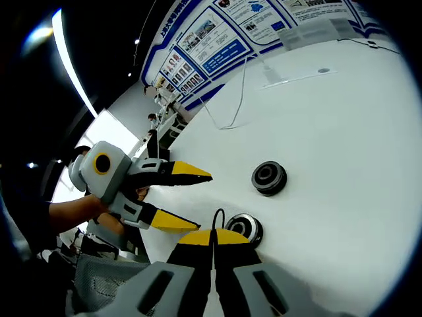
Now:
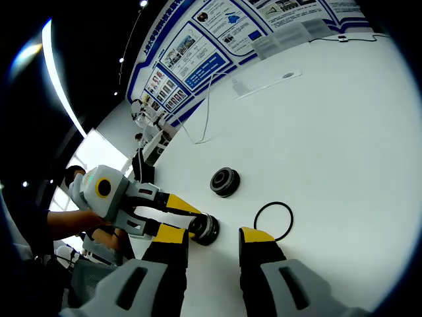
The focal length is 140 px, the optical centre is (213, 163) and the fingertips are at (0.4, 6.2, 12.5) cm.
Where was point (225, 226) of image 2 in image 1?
[272, 231]
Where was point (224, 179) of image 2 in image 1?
[272, 176]
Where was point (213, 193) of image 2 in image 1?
[254, 189]
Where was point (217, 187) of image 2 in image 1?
[263, 185]
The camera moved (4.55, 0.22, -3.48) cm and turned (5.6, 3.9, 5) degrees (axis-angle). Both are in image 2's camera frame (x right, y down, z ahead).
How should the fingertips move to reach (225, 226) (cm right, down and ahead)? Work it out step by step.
Match in image 1: (272, 231)
Lens distortion: too large to triangulate
Depth ≈ 16.1 cm
Right of the camera ≈ 1.5 cm
Down from the camera ≈ 7.8 cm
From the fingertips = (right, down, depth) - fingertips = (1.5, 7.8, 16.1) - (0.4, 6.2, 12.5) = (1.1, 1.6, 3.6) cm
Between the fingers? no
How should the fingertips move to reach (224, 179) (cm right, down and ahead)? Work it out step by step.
Match in image 1: (272, 176)
Lens distortion: too large to triangulate
Depth ≈ 19.1 cm
Right of the camera = (x - centre x) * depth / focal length = (224 - 213) * 19.1 / 140 = 1.5 cm
Down from the camera = (y - centre y) * depth / focal length = (179 - 163) * 19.1 / 140 = 2.2 cm
From the fingertips = (right, down, depth) - fingertips = (1.5, 2.2, 19.1) - (0.4, 6.2, 12.5) = (1.1, -4.0, 6.6) cm
Between the fingers? no
